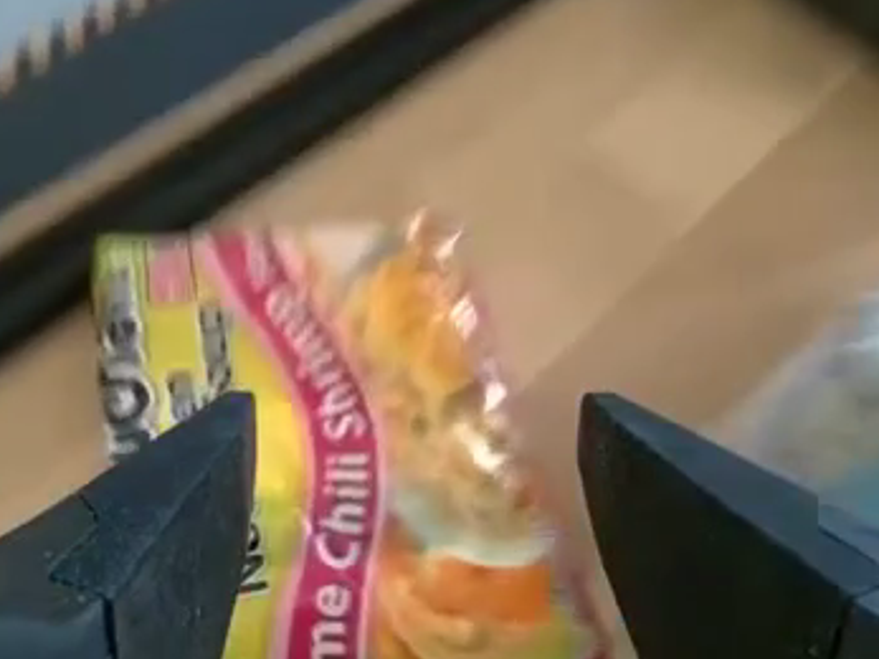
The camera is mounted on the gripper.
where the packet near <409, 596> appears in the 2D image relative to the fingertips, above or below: below
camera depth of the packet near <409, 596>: 17.9 cm
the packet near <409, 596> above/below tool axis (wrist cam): 7.1 cm down
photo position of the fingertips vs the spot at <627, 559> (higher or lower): higher
